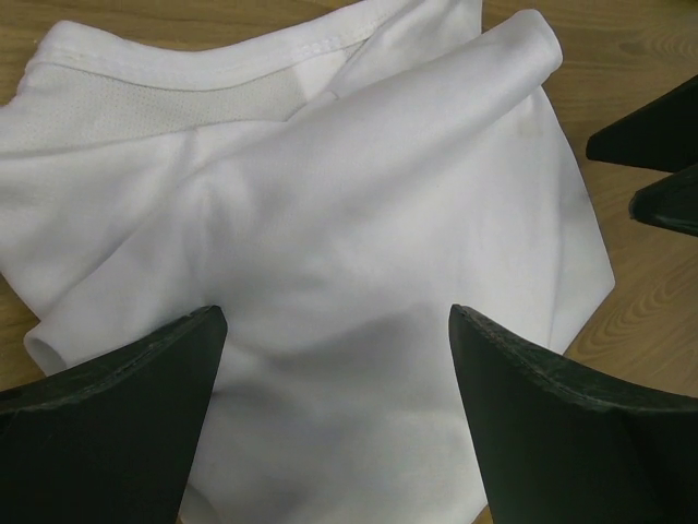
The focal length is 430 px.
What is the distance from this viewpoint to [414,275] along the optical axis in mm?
164

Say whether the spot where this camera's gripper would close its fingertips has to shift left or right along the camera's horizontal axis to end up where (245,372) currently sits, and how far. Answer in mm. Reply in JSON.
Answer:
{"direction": "left", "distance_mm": 29}

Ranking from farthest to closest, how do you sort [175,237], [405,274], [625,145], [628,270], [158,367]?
[628,270]
[625,145]
[405,274]
[175,237]
[158,367]

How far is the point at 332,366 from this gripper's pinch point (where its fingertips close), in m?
0.018

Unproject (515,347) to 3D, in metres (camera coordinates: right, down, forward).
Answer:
(0.039, 0.019, 0.101)

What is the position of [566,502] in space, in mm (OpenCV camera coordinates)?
(37, 41, 74)

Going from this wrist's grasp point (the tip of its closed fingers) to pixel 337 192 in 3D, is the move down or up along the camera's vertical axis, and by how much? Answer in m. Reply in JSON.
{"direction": "up", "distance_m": 0.042}

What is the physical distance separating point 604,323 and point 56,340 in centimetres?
33.7

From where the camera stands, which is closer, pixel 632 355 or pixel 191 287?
pixel 191 287

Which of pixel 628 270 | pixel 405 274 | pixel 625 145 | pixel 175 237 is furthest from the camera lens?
pixel 628 270

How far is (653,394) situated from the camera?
0.072 meters

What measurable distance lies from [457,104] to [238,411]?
13.5cm

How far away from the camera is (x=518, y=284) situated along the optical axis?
187 millimetres

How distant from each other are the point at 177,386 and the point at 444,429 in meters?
0.106

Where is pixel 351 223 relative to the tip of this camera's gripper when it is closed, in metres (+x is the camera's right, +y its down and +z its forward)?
(0.006, -0.032, 0.000)

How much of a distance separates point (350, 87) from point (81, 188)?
112mm

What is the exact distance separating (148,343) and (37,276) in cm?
4.2

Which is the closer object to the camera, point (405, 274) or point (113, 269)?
point (113, 269)

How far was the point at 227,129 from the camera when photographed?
15.0 centimetres

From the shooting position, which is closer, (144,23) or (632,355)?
(144,23)

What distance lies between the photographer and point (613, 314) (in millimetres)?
324

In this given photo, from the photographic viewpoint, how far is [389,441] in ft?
0.521

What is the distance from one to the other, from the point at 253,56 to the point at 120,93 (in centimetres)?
5.2

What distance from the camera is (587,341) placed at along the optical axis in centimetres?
30.2

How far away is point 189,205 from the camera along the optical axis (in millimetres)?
130

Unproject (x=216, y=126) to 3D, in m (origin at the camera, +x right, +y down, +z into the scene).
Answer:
(-0.048, -0.050, 0.150)

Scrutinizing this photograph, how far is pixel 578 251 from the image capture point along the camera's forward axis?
0.213 metres
